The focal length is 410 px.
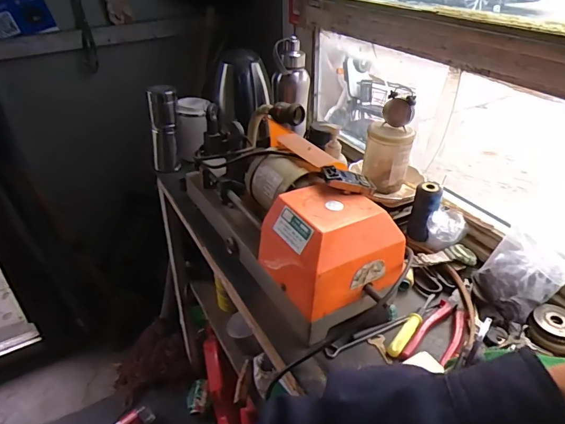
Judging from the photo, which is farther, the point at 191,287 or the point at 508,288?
the point at 191,287

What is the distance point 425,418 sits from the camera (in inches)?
8.68

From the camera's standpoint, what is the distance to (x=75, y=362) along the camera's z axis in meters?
1.263

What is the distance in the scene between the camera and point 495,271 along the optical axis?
593 millimetres

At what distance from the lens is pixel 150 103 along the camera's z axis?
0.856 m

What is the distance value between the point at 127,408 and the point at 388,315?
96.3 centimetres

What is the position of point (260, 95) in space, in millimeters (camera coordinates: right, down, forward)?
(-48, -255, 889)

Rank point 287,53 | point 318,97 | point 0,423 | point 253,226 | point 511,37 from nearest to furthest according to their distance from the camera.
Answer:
point 511,37 → point 253,226 → point 287,53 → point 318,97 → point 0,423

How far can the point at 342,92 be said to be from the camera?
2.335m

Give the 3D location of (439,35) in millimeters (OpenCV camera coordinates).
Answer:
(237, -267, 615)

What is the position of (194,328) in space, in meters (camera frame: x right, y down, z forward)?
(-0.275, 0.364, 1.279)

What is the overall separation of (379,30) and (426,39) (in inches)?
4.16

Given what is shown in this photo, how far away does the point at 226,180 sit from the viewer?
70.4cm

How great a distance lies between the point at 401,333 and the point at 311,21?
26.21 inches

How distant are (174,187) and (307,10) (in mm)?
471

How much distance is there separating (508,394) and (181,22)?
3.916 feet

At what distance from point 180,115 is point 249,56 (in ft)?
0.631

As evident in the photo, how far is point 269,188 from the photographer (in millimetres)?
611

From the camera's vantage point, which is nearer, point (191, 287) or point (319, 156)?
point (319, 156)

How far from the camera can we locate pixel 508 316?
0.574 m

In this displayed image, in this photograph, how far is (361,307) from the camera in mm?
555

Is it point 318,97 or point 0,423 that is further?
point 0,423

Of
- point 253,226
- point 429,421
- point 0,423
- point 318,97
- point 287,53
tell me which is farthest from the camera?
point 0,423
